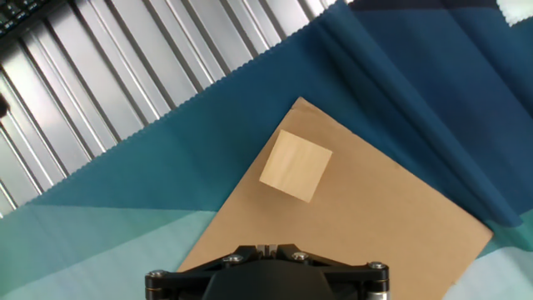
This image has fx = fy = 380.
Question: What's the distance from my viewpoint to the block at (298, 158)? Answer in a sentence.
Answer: The block at (298, 158) has a depth from the camera of 39.8 centimeters.

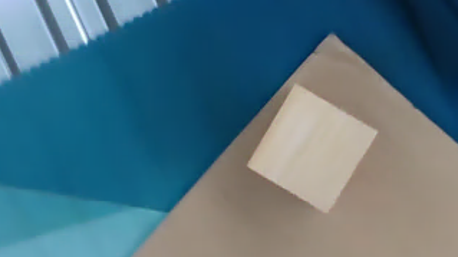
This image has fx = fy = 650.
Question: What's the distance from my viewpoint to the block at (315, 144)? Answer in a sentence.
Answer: The block at (315, 144) has a depth from the camera of 40.2 centimeters.

